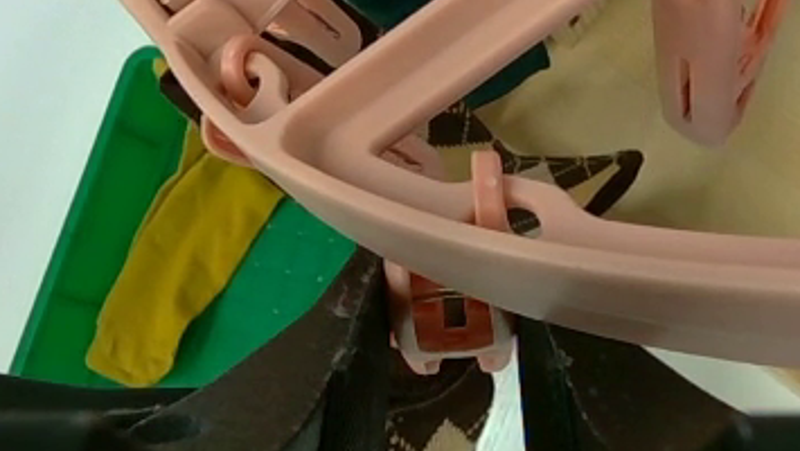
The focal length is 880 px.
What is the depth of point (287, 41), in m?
0.165
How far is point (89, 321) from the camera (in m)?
0.623
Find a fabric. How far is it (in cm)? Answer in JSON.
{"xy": [212, 208], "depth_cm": 63.2}
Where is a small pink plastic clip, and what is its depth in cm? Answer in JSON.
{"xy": [715, 28], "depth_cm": 14.4}
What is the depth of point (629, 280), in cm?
9.4
